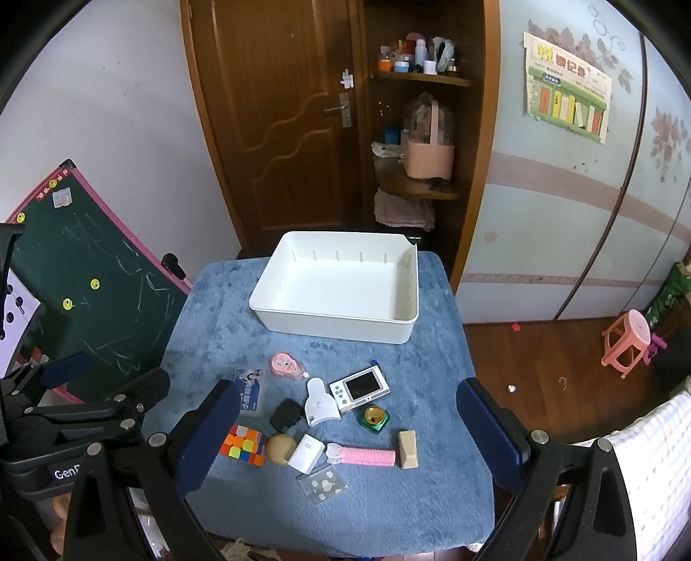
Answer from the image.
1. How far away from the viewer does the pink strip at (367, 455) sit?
It's 340 millimetres away.
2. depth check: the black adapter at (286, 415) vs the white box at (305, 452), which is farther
The black adapter is further.
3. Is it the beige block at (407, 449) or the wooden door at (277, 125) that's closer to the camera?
The closer one is the beige block.
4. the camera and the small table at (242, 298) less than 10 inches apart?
No
